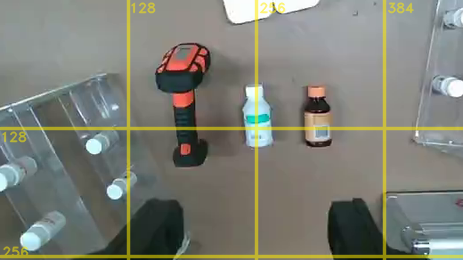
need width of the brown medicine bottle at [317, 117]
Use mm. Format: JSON {"value_mm": 47}
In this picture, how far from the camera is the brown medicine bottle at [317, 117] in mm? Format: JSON {"value_mm": 560}
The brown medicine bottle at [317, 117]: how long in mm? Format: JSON {"value_mm": 100}
